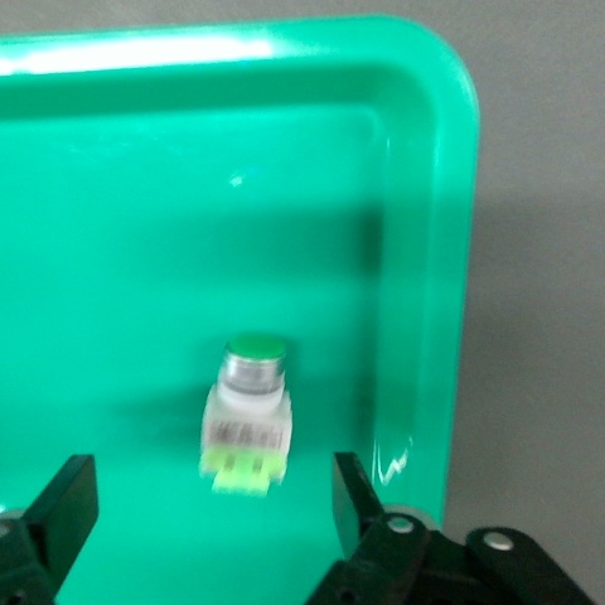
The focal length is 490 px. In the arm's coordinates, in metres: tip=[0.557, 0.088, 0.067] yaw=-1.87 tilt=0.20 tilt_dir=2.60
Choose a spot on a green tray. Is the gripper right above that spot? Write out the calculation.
Green tray: at (72, 211)
Spot straight below the gripper: (225, 429)
Error right in the image: about -0.063 m
Error up in the image: about 0.089 m
Image right, in the arm's axes = (cos(yaw), sin(yaw)) = (cos(-1.87), sin(-1.87)) = (-0.295, -0.956)
Image up, in the arm's axes = (-sin(yaw), cos(yaw)) = (0.956, -0.295)
Move = error right * image right + error up * image up = -0.063 * (-0.295, -0.956) + 0.089 * (0.956, -0.295) = (0.104, 0.034) m
Goal = tip + move = (0.557, 0.088) + (0.104, 0.034) = (0.661, 0.122) m
Distance to move = sqrt(0.104^2 + 0.034^2) = 0.109 m
Lined up (within 0.02 m)? 0.109 >= 0.02, so no
